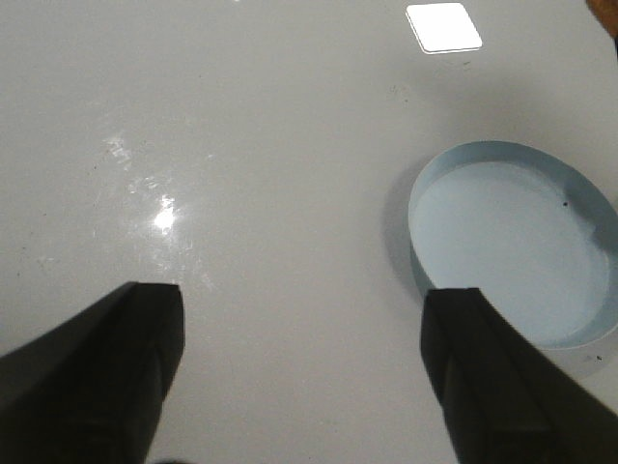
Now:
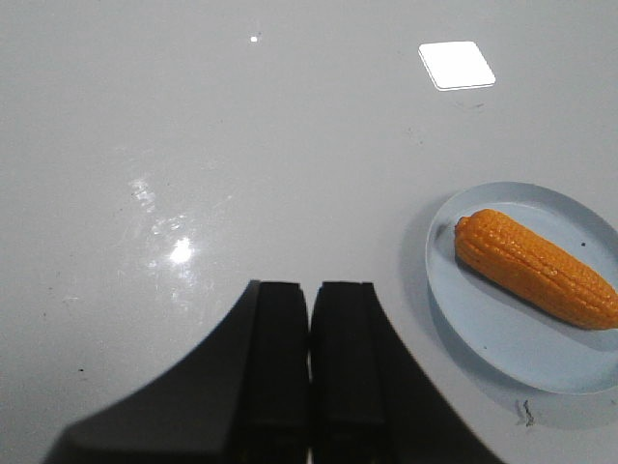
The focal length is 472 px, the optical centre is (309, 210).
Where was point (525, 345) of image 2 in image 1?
[505, 303]
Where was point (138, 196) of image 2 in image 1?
[114, 153]
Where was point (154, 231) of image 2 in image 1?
[131, 190]
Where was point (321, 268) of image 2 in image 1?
[305, 231]
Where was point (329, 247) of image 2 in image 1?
[312, 208]
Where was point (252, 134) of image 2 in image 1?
[232, 91]
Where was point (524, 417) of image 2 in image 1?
hidden
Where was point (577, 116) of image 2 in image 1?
[564, 76]
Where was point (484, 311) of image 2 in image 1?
[465, 270]
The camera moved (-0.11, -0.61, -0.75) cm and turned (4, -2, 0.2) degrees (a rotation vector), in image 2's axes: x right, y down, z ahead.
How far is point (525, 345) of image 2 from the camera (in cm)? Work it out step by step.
Match in image 1: (505, 303)
Lens distortion: small
With the camera's turn undone = (505, 303) rotated by (-4, 2, -0.2) degrees = (528, 339)
Disparity in y = 339 - 345 = -6 px, too small to triangulate
Depth by eye ≈ 36.2 cm
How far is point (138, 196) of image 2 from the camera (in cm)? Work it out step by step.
Match in image 1: (114, 153)
Lens distortion: small
With the camera's turn undone = (114, 153) rotated by (-4, 2, -0.2) degrees = (134, 187)
Disparity in y = 187 - 196 = -9 px, too small to triangulate
Depth by eye ≈ 41.4 cm
